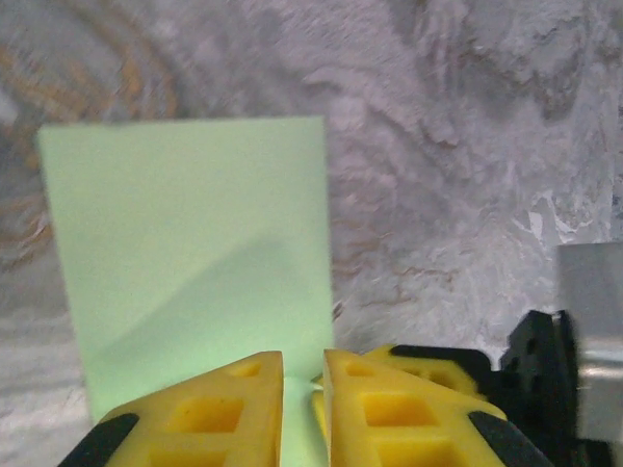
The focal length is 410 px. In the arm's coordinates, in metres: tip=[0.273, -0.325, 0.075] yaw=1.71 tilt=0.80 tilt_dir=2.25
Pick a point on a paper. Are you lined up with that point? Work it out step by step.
Paper: pixel (191, 228)
Where the gripper would land, going straight down: (185, 314)
Gap right in the picture ~ 0.003 m
Gap up in the picture ~ 0.029 m
Picture right, in the arm's axes = (cos(yaw), sin(yaw)) = (cos(1.71), sin(1.71)) = (-0.139, 0.990)
Picture up, in the arm's axes = (-sin(yaw), cos(yaw)) = (-0.990, -0.139)
Move = gap right * picture right + gap up * picture up = 0.003 * (-0.139, 0.990) + 0.029 * (-0.990, -0.139) = (-0.029, -0.001) m
Target = tip + move = (0.273, -0.325) + (-0.029, -0.001) = (0.244, -0.326) m
Distance to move = sqrt((-0.029)**2 + (-0.001)**2) = 0.029 m
Lined up (within 0.02 m)? 0.029 >= 0.02, so no
